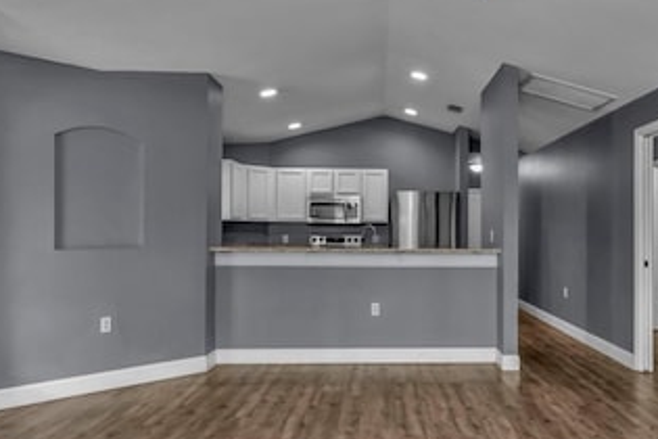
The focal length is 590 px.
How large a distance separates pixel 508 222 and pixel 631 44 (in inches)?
70.7

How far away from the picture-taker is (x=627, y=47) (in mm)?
3828

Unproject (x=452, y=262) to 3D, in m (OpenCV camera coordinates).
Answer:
(1.15, 0.39, 5.29)

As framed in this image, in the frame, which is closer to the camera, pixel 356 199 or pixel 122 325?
pixel 122 325

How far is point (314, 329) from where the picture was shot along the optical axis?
213 inches

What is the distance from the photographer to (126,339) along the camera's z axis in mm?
4827

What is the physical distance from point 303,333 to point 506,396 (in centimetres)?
196

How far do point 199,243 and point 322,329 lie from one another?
1334mm

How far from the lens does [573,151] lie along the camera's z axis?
20.5ft

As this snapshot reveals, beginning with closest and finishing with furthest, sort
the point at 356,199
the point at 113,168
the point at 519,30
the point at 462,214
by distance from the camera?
the point at 519,30
the point at 113,168
the point at 462,214
the point at 356,199

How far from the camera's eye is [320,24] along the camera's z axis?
14.8ft

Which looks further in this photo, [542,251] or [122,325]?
[542,251]

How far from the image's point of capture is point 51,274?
457 cm

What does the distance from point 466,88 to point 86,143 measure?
11.8ft

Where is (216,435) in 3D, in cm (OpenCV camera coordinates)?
(-63, 126, 356)

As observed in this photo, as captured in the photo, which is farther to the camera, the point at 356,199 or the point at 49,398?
the point at 356,199

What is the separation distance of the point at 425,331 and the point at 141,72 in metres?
3.26

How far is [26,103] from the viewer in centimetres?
450

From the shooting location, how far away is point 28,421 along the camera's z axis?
4.03m

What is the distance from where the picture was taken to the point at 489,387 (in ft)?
14.4

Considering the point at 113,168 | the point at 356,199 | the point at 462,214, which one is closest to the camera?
the point at 113,168

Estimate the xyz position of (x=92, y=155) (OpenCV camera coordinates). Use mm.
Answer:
(-1788, -499, 4854)

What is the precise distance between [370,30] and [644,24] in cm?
214
